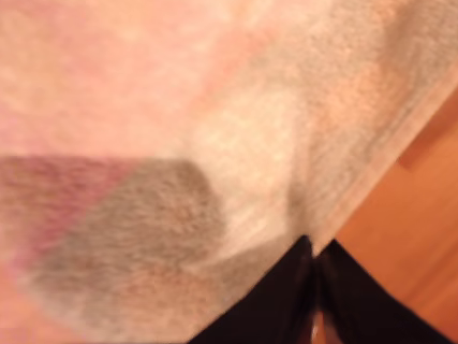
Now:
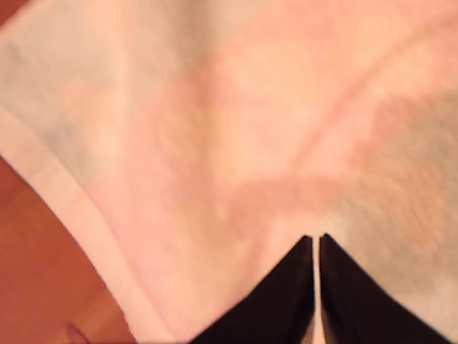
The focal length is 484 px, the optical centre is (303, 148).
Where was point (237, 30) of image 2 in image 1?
out of view
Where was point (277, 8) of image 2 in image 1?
out of view
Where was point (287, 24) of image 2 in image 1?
out of view
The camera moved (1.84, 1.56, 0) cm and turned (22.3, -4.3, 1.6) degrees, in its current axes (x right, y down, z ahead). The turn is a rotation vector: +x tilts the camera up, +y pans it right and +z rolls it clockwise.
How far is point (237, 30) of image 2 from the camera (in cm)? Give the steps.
Match in image 1: out of view, so can't triangulate
Depth by eye ≈ 20.0 cm
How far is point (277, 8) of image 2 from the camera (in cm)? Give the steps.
Match in image 1: out of view, so can't triangulate
Depth by eye ≈ 20.2 cm
